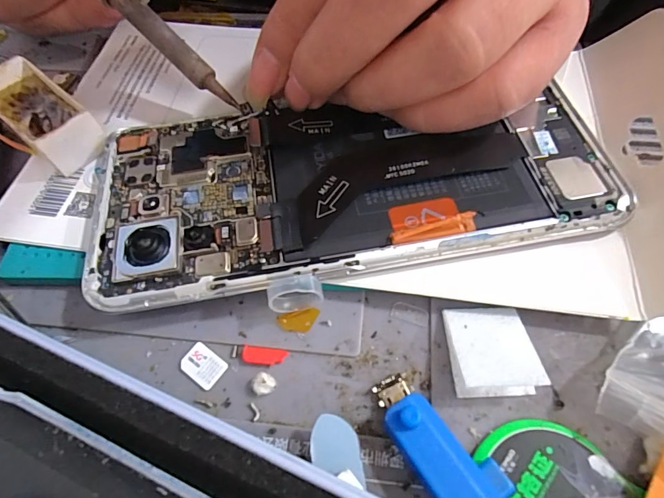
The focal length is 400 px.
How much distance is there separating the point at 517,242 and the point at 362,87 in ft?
0.216

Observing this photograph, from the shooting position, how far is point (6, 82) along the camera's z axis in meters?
0.151

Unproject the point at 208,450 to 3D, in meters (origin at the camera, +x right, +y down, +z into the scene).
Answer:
(-0.024, 0.040, 0.079)

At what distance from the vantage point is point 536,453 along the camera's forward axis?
9.9cm

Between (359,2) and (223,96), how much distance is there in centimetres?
6.5

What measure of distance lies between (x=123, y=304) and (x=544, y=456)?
4.63 inches

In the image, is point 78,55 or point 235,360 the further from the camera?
point 78,55

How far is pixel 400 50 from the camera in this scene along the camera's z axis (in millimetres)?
109

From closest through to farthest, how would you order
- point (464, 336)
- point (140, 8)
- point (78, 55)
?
point (464, 336)
point (140, 8)
point (78, 55)

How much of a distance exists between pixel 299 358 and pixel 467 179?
7.5 centimetres

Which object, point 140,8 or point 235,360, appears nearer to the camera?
point 235,360

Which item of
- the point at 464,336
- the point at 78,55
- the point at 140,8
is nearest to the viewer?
the point at 464,336

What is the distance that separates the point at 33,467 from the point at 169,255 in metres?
0.057

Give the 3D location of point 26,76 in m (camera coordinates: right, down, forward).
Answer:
(-0.118, -0.066, 0.154)

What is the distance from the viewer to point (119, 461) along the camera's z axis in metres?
0.082

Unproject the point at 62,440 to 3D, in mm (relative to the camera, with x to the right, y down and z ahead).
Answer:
(-57, 41, 85)

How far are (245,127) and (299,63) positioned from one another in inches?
1.37

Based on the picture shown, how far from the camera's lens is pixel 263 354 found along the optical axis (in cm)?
11.6

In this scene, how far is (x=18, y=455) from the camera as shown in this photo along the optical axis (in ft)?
0.272

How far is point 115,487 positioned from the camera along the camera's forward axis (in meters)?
0.081

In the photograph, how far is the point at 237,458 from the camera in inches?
3.08

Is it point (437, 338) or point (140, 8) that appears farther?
point (140, 8)

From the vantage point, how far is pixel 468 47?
0.329 ft
